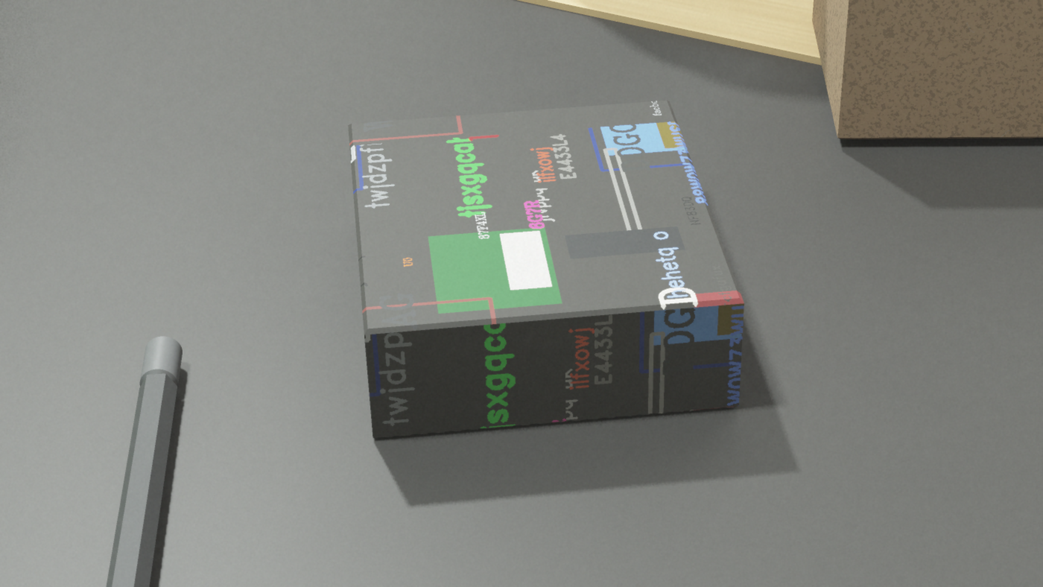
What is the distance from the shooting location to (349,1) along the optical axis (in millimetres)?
550

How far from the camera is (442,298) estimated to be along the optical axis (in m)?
0.376

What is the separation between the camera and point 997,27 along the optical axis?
455mm

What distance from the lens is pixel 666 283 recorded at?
14.92 inches

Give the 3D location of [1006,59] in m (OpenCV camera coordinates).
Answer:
(0.117, -0.056, 0.460)

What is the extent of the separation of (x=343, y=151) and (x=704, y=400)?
136 mm

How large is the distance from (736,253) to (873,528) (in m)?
0.096

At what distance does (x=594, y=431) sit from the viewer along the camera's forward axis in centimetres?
38.4

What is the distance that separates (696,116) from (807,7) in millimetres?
67

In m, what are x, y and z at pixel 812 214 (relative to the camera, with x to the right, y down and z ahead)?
(0.068, -0.019, 0.450)

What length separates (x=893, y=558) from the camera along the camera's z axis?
0.351 meters

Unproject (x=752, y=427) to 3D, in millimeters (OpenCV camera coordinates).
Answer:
(46, 27, 384)

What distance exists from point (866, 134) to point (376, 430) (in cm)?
16.0

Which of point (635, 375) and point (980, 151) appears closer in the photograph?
point (635, 375)

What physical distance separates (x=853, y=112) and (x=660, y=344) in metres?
0.120

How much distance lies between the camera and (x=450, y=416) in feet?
1.251

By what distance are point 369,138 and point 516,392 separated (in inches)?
3.18

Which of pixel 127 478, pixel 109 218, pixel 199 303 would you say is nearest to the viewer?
pixel 127 478

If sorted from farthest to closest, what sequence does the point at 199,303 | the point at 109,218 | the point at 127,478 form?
the point at 109,218 → the point at 199,303 → the point at 127,478

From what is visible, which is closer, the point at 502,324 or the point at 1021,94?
the point at 502,324

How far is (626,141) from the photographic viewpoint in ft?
1.398

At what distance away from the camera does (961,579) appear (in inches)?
13.62
